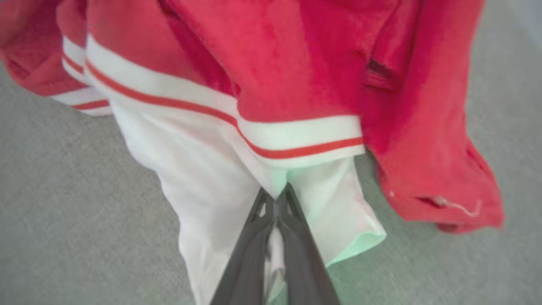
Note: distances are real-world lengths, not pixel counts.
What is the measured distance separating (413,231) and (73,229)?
0.204m

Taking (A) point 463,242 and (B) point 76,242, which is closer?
(B) point 76,242

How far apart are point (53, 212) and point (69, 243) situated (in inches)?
0.79

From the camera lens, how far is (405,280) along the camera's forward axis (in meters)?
0.130

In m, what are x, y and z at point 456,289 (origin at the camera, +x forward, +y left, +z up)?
(0.136, -0.125, -0.092)

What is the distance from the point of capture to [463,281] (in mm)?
137

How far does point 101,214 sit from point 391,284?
176 millimetres

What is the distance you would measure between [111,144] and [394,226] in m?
0.176

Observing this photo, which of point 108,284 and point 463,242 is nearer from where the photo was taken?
point 108,284

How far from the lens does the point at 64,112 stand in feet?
0.384

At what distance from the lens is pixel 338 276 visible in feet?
0.409

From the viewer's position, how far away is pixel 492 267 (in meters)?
0.143

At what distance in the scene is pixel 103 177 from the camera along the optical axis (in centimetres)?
11.7

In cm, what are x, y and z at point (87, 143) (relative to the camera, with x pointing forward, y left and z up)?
(11.7, 10.3, 0.5)

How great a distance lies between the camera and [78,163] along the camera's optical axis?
0.383ft

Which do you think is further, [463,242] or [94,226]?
[463,242]

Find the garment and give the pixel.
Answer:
[271,63]

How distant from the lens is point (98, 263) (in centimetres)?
11.6
